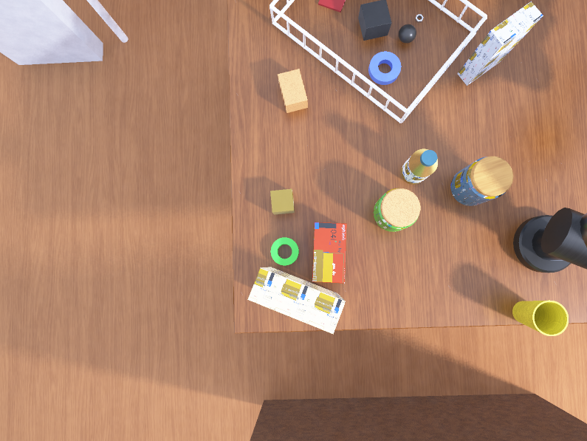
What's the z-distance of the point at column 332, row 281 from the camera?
929 mm.
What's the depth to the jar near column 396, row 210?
Approximately 908 mm.
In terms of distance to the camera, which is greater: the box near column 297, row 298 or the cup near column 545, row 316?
The more distant is the cup.
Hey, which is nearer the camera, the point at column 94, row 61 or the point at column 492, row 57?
That's the point at column 492, row 57.
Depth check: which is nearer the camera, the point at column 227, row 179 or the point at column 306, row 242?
The point at column 306, row 242 is the nearer one.
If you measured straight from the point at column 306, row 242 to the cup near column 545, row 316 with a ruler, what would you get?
Roughly 514 mm.
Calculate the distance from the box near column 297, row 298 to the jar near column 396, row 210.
About 279 mm.
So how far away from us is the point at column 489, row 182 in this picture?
Around 873 mm.
